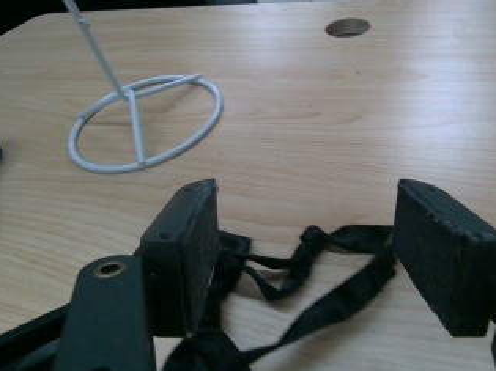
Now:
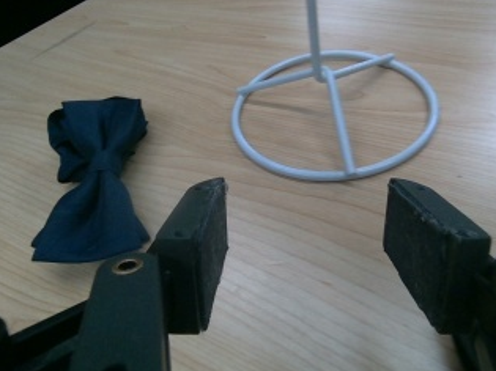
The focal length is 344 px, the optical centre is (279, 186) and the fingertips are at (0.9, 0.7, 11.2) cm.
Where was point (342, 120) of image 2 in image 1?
[137, 126]
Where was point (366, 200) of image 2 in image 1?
[152, 180]
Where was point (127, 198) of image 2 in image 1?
out of view
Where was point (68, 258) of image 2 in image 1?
out of view
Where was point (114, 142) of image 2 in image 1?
out of view
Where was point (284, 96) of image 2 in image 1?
[114, 116]
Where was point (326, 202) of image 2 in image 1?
[124, 185]
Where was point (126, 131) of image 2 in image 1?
out of view
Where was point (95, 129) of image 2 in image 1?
out of view
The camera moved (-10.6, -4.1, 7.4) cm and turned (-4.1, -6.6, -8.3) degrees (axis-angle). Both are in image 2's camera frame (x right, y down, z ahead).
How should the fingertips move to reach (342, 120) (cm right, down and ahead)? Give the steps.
Same point in image 1: (137, 126)
Lens distortion: small
Corrected for the turn = (137, 126) rotated by (4.1, 6.6, 8.3) degrees = (191, 86)
Parallax in x = 191 - 342 = -151 px
Pixels from centre = 191 - 279 = -88 px
Depth = (focal length * move right - pixels from centre * move ahead) / parallax = (344 * (-10.6) - (-88) * 7.4) / (-151) = (-3646.4 - (-651.2)) / (-151) = -2995.2 / (-151) = 19.8 cm
Right of the camera = (x - centre x) * depth / focal length = (342 - 279) * 19.8 / 344 = 3.6 cm
Down from the camera = (y - centre y) * depth / focal length = (120 - 186) * 19.8 / 344 = -3.8 cm
From the fingertips = (right, down, depth) - fingertips = (3.6, -3.8, 19.8) - (0.9, 0.7, 11.2) = (2.7, -4.5, 8.6) cm
If I closed now, would that point be between the fingertips? no
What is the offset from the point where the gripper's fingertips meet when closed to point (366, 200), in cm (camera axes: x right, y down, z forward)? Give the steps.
Same point in image 1: (152, 180)
Lens distortion: small
Corrected for the turn = (152, 180) rotated by (4.1, 6.6, 8.3) degrees = (199, 141)
Parallax in x = 199 - 366 = -167 px
Pixels from centre = 199 - 279 = -80 px
Depth = (focal length * move right - pixels from centre * move ahead) / parallax = (344 * (-10.6) - (-80) * 7.4) / (-167) = (-3646.4 - (-592)) / (-167) = -3054.4 / (-167) = 18.3 cm
Right of the camera = (x - centre x) * depth / focal length = (366 - 279) * 18.3 / 344 = 4.6 cm
Down from the camera = (y - centre y) * depth / focal length = (200 - 186) * 18.3 / 344 = 0.7 cm
From the fingertips = (right, down, depth) - fingertips = (4.6, 0.7, 18.3) - (0.9, 0.7, 11.2) = (3.7, 0.0, 7.1) cm
If I closed now, would that point be between the fingertips? no
